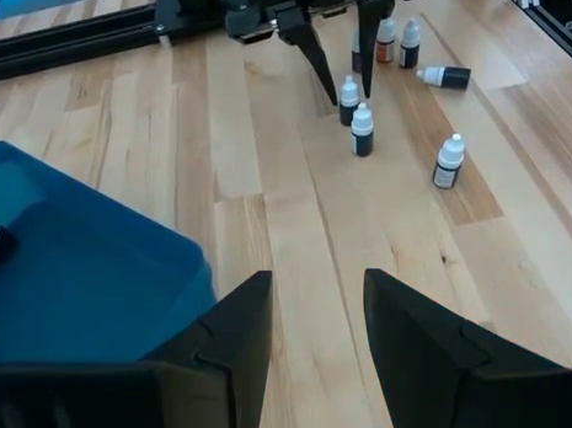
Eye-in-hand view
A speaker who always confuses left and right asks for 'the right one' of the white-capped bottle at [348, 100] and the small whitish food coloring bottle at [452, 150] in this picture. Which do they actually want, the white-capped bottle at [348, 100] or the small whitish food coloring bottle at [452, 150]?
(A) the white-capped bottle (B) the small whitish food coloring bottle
(A) the white-capped bottle

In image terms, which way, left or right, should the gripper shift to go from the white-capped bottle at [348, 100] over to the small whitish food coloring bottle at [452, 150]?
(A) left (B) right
(B) right

